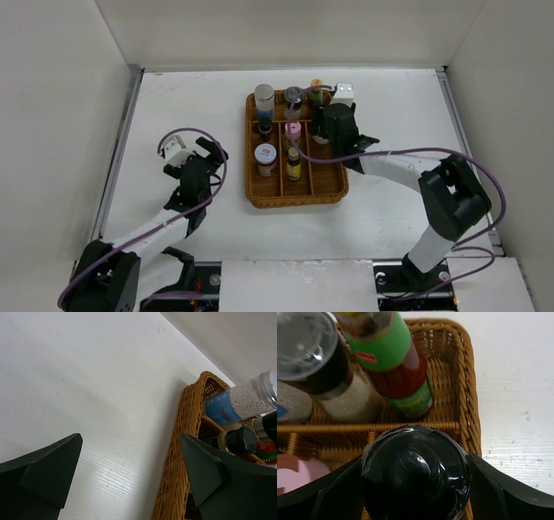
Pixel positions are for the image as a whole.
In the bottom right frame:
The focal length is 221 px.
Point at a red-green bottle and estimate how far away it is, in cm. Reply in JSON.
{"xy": [393, 355], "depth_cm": 14.4}
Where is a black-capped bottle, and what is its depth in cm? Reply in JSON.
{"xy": [412, 487], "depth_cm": 10.3}
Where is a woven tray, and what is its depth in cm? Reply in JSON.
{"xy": [466, 394], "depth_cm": 21.9}
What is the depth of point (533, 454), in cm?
25.7
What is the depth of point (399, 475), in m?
0.104
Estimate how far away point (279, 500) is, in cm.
7.4
